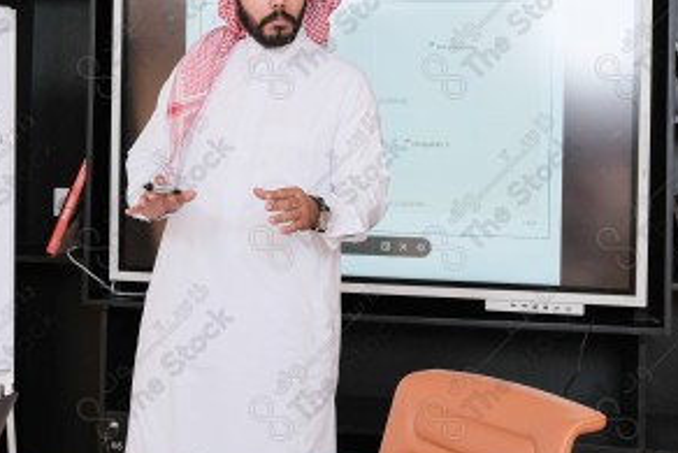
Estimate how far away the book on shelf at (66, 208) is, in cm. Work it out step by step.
Edge pixels: (87, 162), (49, 256)
Actual size ≈ 31.3 cm
Size in pixels = √((87 - 49)² + (256 - 162)²) = 101 px
Focal length ≈ 1070 px
Distance from the camera = focal length · actual size / size in pixels = 1070 · 31.3 / 101 = 331.6 cm
